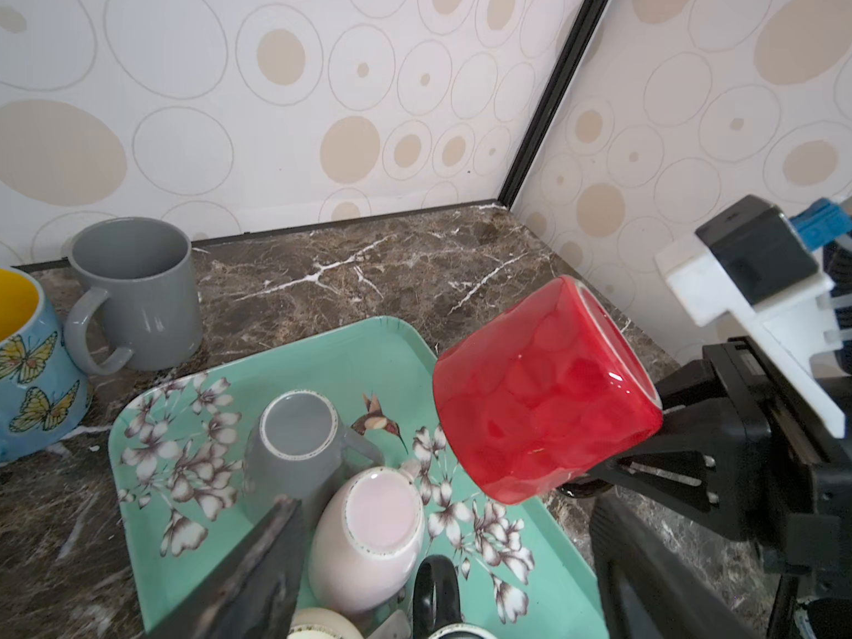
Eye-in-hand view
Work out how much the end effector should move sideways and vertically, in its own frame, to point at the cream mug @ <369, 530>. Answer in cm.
To center the cream mug @ <369, 530> on the tool axis, the gripper moves 4.9 centimeters to the left and 13.4 centimeters down.
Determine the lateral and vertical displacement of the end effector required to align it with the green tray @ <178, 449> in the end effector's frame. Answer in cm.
The in-plane displacement from the gripper axis to the green tray @ <178, 449> amounts to 23.2 centimeters to the left and 15.8 centimeters down.
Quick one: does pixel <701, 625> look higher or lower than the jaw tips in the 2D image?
Pixel <701, 625> is lower in the 2D image.
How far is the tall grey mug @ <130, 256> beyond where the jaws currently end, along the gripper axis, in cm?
25.8 centimeters from the fingertips.
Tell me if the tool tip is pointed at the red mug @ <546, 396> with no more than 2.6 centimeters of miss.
nope
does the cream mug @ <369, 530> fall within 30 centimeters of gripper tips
yep
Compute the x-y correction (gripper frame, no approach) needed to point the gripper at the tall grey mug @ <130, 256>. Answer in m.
Move 0.288 meters to the left and 0.025 meters down.
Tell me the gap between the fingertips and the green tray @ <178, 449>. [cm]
32.9 centimeters, roughly.
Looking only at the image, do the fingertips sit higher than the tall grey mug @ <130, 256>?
Nope.
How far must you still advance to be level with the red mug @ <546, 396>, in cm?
Approx. 6.5 centimeters.
